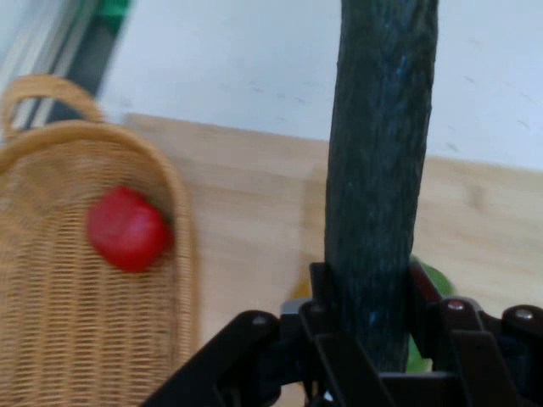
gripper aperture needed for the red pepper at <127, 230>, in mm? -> roughly 75 millimetres
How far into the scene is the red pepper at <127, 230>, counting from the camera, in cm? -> roughly 44.4 centimetres
